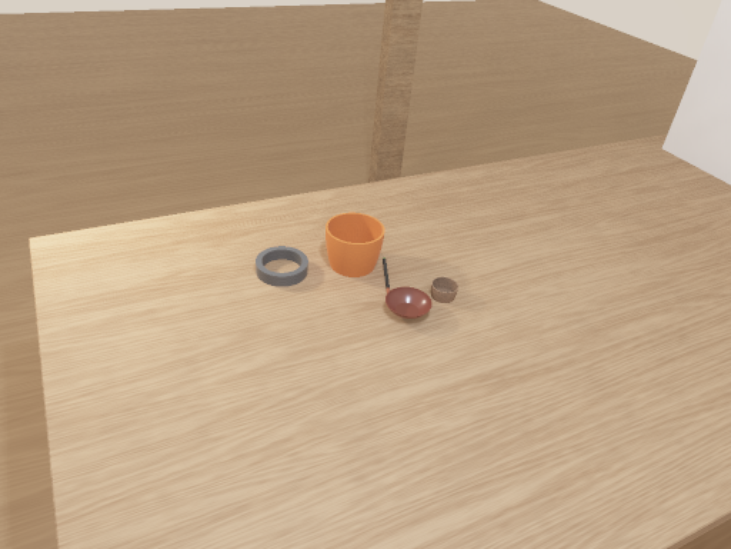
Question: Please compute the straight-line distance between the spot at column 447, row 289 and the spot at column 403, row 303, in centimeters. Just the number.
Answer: 10

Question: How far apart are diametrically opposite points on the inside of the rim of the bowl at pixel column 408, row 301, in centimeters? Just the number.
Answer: 8

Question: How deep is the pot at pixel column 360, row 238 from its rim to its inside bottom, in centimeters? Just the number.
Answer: 8

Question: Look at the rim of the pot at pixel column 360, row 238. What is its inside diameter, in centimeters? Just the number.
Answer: 10

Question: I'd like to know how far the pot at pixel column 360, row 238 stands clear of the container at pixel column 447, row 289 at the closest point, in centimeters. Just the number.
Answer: 11

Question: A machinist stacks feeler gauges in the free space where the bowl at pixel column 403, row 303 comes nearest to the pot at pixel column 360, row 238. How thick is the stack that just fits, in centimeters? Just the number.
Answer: 8

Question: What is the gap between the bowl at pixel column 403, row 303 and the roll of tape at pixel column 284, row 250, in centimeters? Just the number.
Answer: 16

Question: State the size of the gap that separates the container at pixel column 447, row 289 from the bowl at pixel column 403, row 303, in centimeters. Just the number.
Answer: 2

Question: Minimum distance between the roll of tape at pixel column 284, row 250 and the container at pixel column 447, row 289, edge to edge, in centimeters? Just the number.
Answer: 24

